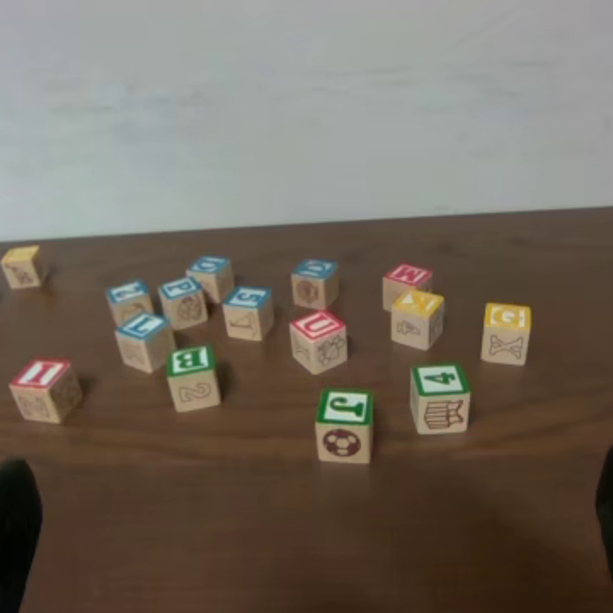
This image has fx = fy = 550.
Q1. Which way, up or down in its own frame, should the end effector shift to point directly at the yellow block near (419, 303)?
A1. Down.

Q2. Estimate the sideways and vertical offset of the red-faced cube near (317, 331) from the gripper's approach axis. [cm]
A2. 0.6 centimetres right; 10.8 centimetres down.

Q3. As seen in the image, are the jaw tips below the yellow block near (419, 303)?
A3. Yes.

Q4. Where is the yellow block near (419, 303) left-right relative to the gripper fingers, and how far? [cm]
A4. 8.1 centimetres right.

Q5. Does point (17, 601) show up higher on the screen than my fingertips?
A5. No.

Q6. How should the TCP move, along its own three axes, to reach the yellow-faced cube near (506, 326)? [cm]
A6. 13.5 centimetres right; 9.9 centimetres down; 26.5 centimetres forward.

